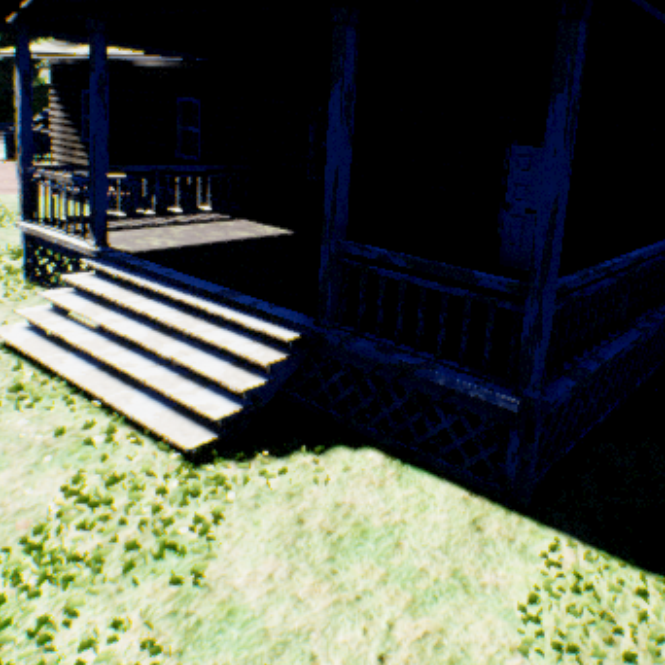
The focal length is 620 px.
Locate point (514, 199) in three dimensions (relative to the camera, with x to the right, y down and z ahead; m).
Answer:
(3.24, -2.38, 10.43)

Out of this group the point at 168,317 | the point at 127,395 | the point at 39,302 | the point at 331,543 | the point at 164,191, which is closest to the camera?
the point at 331,543

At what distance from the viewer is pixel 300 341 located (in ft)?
23.9

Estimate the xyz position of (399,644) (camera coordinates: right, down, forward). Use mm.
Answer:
(493, 2005, 4470)

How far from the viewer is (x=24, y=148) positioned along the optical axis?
1146 cm

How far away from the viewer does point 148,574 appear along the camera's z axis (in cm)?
510

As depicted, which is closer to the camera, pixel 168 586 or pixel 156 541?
pixel 168 586

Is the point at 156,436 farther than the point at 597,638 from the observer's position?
Yes

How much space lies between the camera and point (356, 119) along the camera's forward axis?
12.4 meters

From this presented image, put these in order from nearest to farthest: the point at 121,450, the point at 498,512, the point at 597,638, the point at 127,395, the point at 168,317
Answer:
the point at 597,638 → the point at 498,512 → the point at 121,450 → the point at 127,395 → the point at 168,317

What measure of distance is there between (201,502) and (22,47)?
9.05 metres

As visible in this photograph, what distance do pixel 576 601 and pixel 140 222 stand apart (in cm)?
1076

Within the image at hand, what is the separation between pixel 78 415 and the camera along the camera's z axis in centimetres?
731

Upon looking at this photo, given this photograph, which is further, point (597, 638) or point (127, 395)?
point (127, 395)

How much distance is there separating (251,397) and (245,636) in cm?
276

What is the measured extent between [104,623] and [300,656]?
132 centimetres

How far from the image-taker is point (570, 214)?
971 cm

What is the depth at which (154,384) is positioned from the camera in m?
7.29

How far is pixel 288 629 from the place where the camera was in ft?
15.2

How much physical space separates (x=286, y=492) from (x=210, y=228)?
7.83 metres

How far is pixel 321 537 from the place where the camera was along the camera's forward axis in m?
5.49

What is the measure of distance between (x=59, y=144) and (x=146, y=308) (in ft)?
51.1

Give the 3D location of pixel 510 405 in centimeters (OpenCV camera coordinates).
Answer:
(160, 61, 549)
